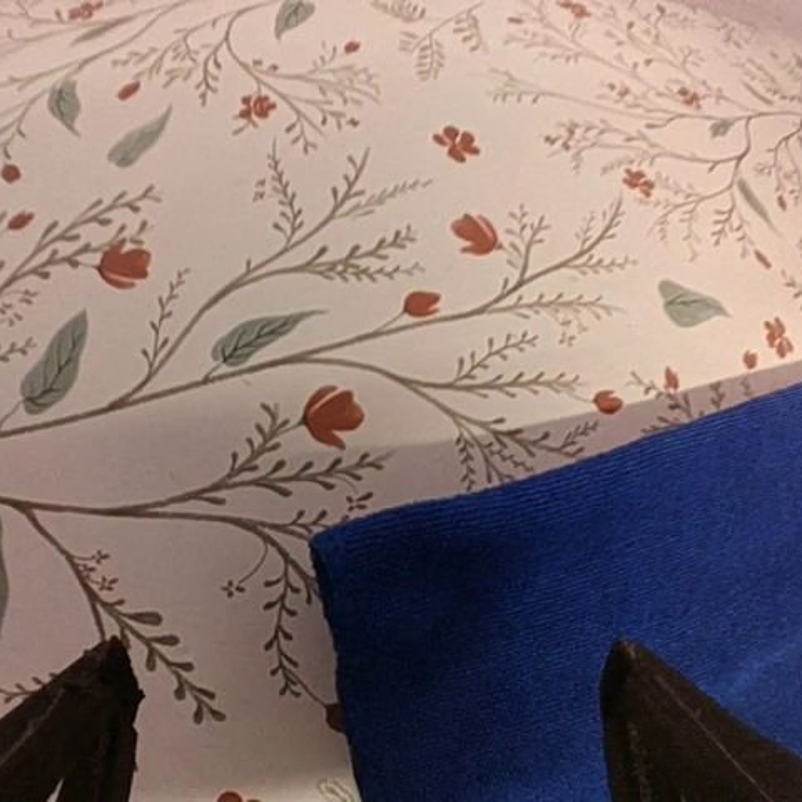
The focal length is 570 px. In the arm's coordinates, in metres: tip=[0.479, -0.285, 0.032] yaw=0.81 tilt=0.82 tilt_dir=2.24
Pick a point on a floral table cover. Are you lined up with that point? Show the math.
Floral table cover: at (214, 279)
Going straight down, the gripper lands at: (356, 668)
Offset right in the image: about -0.039 m
Offset up in the image: about 0.099 m
Image right, in the arm's axes = (cos(yaw), sin(yaw)) = (cos(0.81), sin(0.81)) = (0.689, 0.724)
Image up, in the arm's axes = (-sin(yaw), cos(yaw)) = (-0.724, 0.689)
Move = offset right * image right + offset up * image up = -0.039 * (0.689, 0.724) + 0.099 * (-0.724, 0.689) = (-0.099, 0.040) m
Goal = tip + move = (0.479, -0.285) + (-0.099, 0.040) = (0.380, -0.245) m
Length of the move = sqrt((-0.099)^2 + 0.040^2) = 0.107 m
Lined up (within 0.02 m)? 0.107 >= 0.02, so no
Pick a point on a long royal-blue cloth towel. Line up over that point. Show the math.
Long royal-blue cloth towel: at (734, 542)
Going straight down, the gripper lands at: (356, 668)
Offset right in the image: about 0.109 m
Offset up in the image: about 0.023 m
Image right, in the arm's axes = (cos(yaw), sin(yaw)) = (cos(0.81), sin(0.81)) = (0.689, 0.724)
Image up, in the arm's axes = (-sin(yaw), cos(yaw)) = (-0.724, 0.689)
Move = offset right * image right + offset up * image up = 0.109 * (0.689, 0.724) + 0.023 * (-0.724, 0.689) = (0.058, 0.095) m
Goal = tip + move = (0.479, -0.285) + (0.058, 0.095) = (0.537, -0.190) m
Length of the move = sqrt(0.058^2 + 0.095^2) = 0.111 m
Lined up before moving (within 0.02 m)? 0.111 >= 0.02, so no
